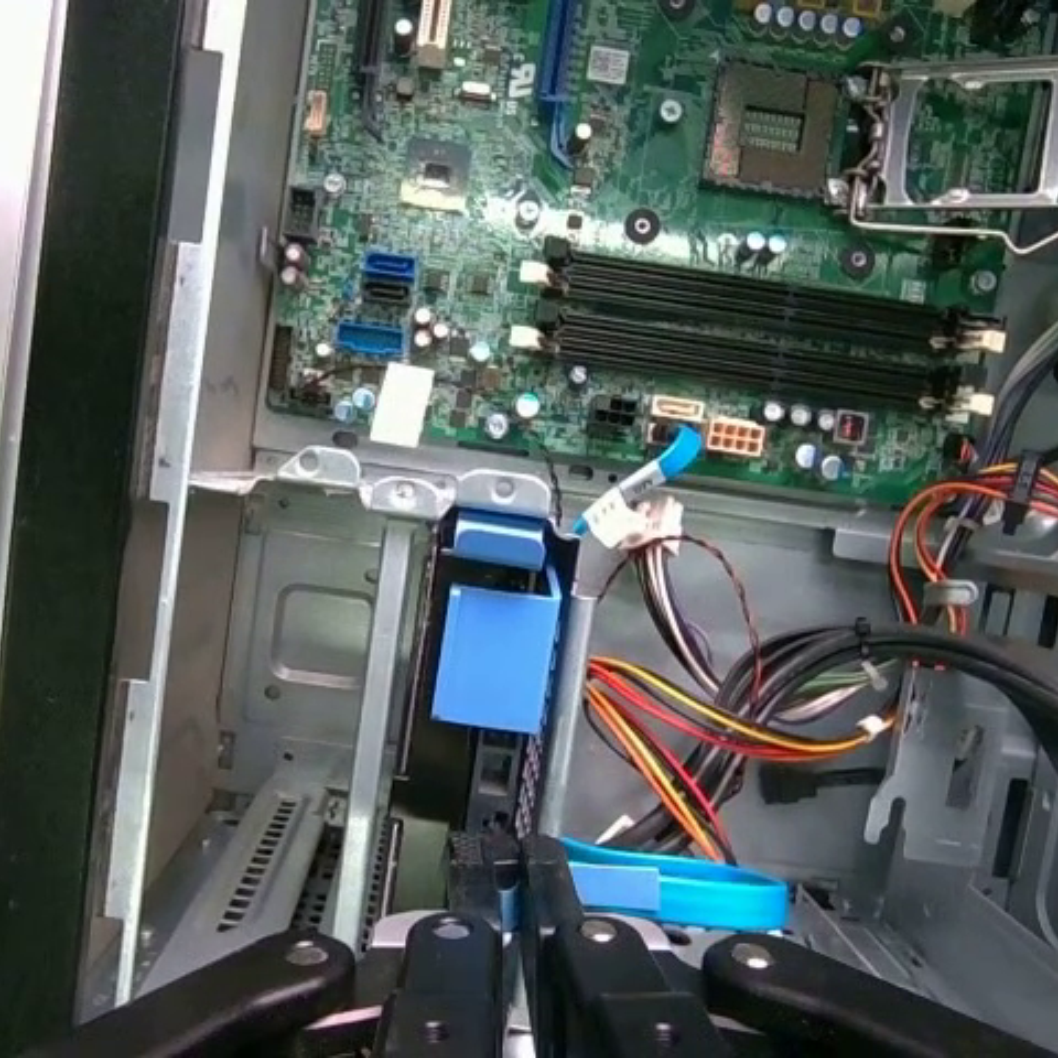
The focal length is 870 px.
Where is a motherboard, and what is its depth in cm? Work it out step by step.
Location: (569, 208)
Opposite edges: (289, 173), (1004, 261)
Span in pixels = sqrt((1004 - 289)^2 + (261 - 173)^2) = 720 px
Actual span ≈ 24.4 cm
Distance from the camera = focal length * actual span / span in pixels = 870 * 24.4 / 720 = 29.5 cm
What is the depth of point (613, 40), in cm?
29.0
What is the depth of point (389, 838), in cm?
17.0
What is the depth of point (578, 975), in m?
0.100
